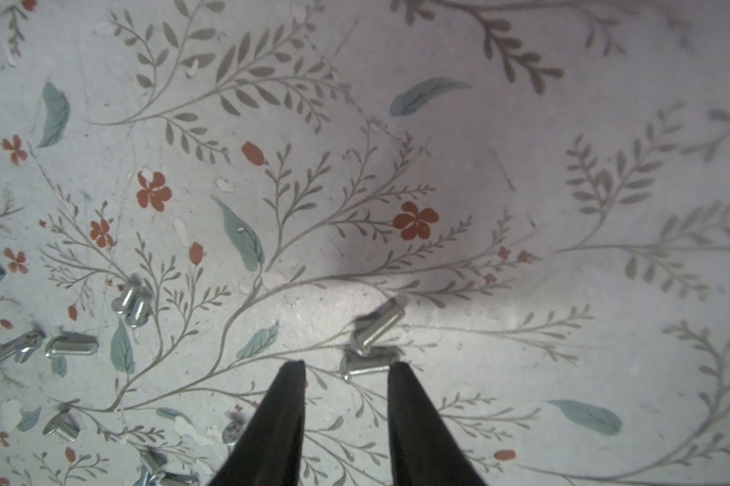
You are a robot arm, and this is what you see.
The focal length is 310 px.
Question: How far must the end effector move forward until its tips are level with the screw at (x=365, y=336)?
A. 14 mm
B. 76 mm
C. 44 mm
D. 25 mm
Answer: D

